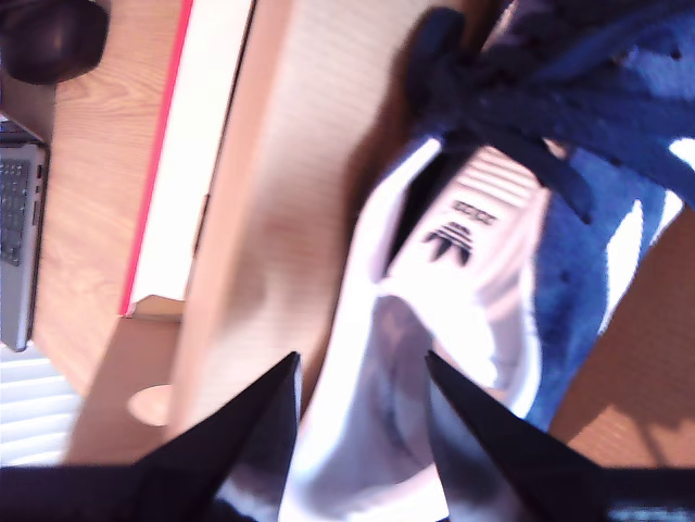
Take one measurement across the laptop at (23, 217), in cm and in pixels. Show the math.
Real size ≈ 23.9 cm
Endpoints: (23, 131), (23, 350)
Size in the image = 350 − 131 = 219 px
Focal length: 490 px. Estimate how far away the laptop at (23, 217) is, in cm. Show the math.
Depth = focal length × real size ÷ size in the image = 490 × 23.9 ÷ 219 = 53.5 cm
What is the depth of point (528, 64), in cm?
12.9
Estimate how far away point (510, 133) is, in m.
0.13
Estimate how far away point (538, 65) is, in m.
0.13
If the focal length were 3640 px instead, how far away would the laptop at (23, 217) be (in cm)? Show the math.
Depth = focal length × real size ÷ size in the image = 3640 × 23.9 ÷ 219 = 397.2 cm
